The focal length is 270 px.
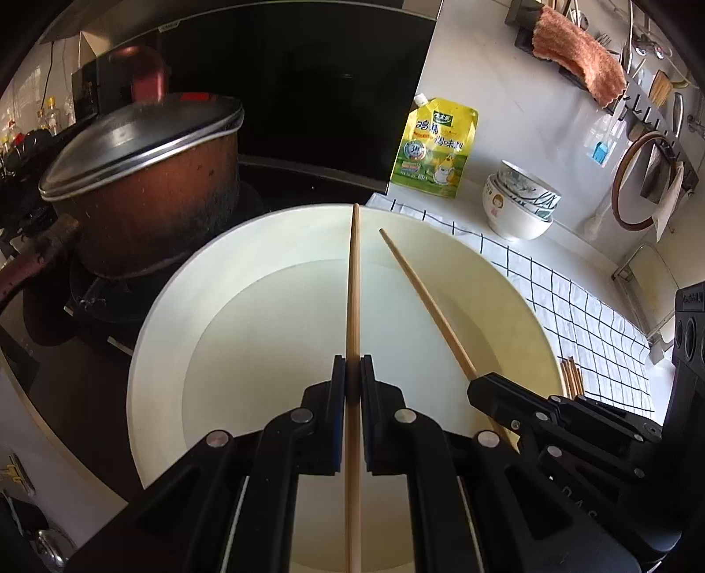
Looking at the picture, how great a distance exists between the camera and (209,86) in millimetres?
305

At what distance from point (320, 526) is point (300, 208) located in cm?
23.2

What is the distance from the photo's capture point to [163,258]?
0.525ft

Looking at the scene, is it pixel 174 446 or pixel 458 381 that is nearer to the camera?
pixel 174 446

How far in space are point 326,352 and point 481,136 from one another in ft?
1.459

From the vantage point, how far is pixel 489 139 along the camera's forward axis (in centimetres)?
37.7

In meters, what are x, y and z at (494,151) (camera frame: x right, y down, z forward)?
(0.259, -0.262, 0.391)

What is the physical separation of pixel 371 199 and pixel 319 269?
166mm

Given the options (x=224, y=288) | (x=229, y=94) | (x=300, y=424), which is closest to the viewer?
(x=300, y=424)

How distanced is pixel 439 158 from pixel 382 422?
0.453 meters

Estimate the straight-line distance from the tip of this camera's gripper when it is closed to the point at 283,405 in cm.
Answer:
7.1

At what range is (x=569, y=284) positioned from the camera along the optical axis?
347 millimetres

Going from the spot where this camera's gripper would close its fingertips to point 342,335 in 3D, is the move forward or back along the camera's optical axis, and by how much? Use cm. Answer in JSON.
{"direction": "forward", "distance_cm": 8.0}

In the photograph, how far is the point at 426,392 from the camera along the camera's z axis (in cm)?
19.3

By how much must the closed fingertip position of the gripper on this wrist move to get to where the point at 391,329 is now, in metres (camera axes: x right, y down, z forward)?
(0.033, -0.007, 0.092)

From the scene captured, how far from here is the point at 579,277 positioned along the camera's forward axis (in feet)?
1.365

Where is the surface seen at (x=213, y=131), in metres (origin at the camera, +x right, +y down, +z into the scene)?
(-0.089, -0.105, 0.132)

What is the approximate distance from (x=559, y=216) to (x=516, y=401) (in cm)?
54.5

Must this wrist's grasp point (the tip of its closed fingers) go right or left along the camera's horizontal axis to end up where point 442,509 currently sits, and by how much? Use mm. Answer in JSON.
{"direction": "right", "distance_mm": 20}

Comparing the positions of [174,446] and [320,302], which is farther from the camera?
[320,302]

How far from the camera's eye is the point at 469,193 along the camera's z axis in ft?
1.475

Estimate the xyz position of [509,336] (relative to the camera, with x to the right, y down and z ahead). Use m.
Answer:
(0.140, 0.036, 0.209)

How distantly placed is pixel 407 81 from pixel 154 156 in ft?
1.095

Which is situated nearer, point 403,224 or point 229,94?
point 403,224

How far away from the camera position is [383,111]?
0.322m

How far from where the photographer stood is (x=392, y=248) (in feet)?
0.797

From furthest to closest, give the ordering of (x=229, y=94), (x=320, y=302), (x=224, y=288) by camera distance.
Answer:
1. (x=229, y=94)
2. (x=320, y=302)
3. (x=224, y=288)
